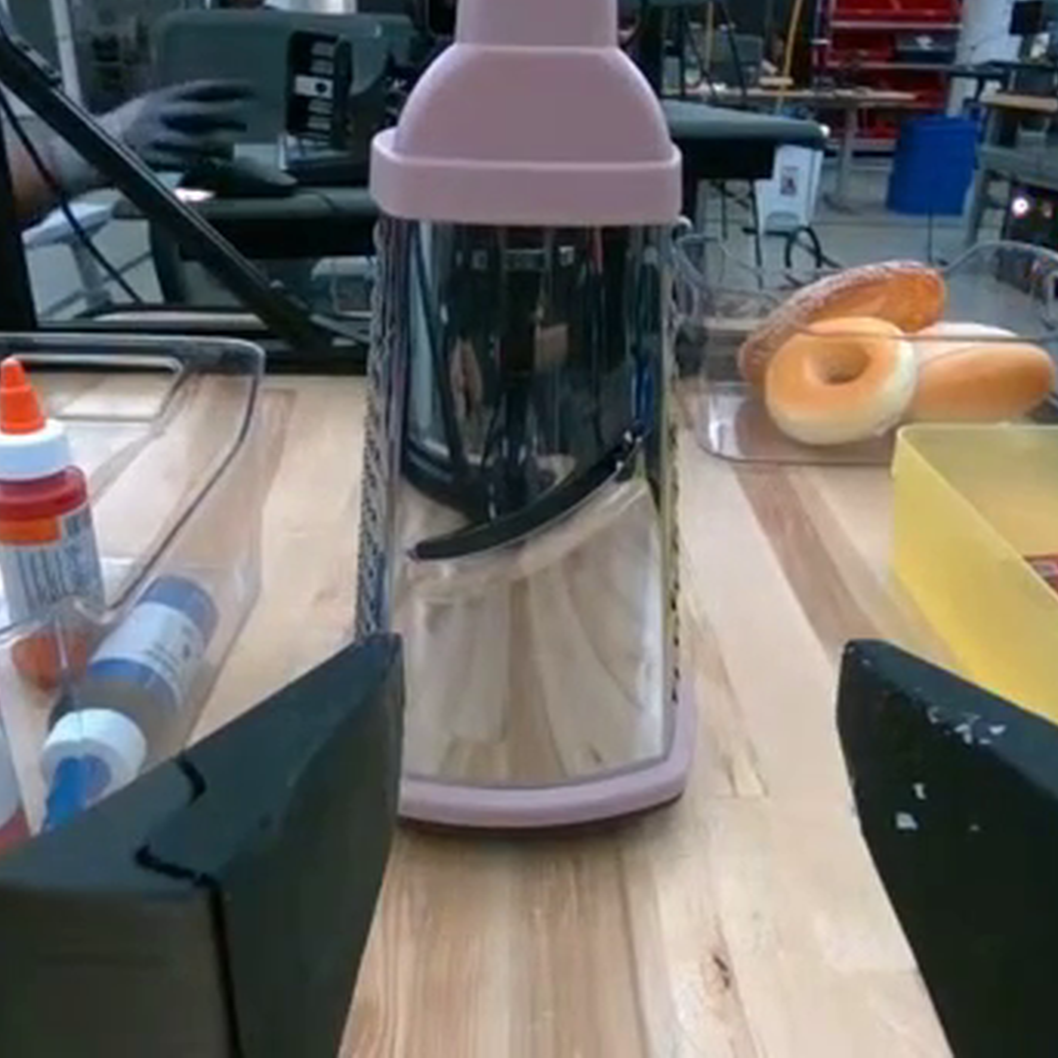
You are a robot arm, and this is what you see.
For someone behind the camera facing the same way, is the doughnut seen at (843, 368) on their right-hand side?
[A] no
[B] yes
[B] yes
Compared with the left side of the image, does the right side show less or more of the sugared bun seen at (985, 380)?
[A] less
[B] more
[B] more
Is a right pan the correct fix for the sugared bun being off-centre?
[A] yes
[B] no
[A] yes
